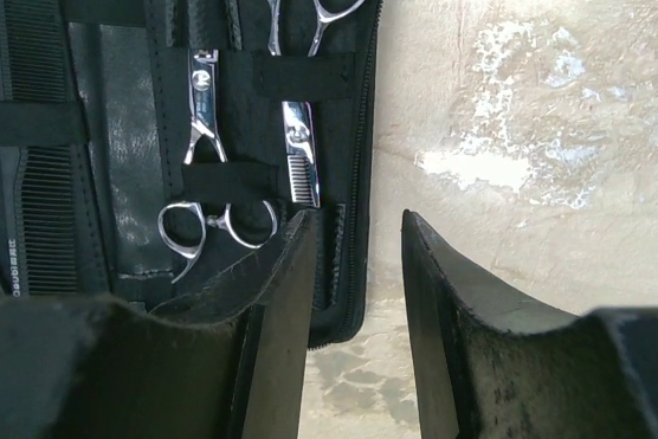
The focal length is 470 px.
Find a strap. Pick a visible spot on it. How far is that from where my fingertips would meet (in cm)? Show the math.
Where the fingertips would meet: at (357, 222), depth: about 14.9 cm
Strap: at (4, 123), depth: about 19.2 cm
Forward = object depth - fingertip depth = 19.2 - 14.9 = 4.3 cm
Right of the fingertips: about -14.8 cm
Down from the fingertips: about -3.6 cm
Distance = sqrt(forward^2 + right^2 + down^2) = sqrt(4.3^2 + (-14.8)^2 + (-3.6)^2) = 15.8 cm
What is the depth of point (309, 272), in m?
0.129
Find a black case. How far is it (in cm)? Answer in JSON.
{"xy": [130, 72], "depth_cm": 19.3}
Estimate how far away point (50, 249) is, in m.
0.212
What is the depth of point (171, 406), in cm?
4.6
